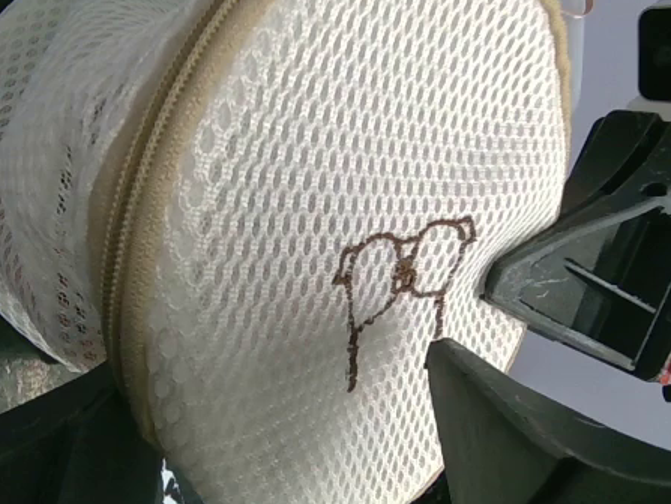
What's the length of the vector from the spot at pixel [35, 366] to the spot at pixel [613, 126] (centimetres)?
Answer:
24.9 centimetres.
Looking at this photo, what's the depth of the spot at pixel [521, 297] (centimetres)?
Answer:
19.0 centimetres.
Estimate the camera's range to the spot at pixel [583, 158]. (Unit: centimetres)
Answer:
24.3 centimetres.
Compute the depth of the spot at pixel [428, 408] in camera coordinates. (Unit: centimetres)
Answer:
16.7 centimetres.
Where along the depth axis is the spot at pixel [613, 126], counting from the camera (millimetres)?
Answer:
248 millimetres.
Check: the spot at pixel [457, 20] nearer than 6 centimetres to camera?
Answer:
No.
